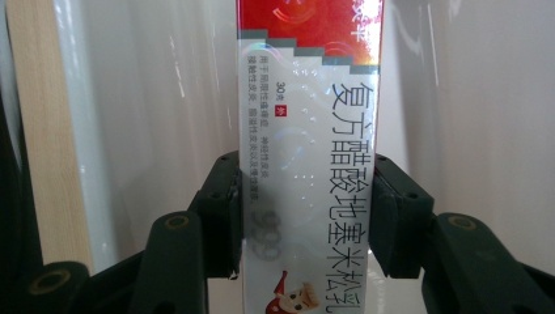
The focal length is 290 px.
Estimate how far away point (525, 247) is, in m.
0.207
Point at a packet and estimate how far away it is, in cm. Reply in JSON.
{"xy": [310, 39], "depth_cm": 7.6}
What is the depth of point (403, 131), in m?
0.200
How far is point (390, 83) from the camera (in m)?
0.197
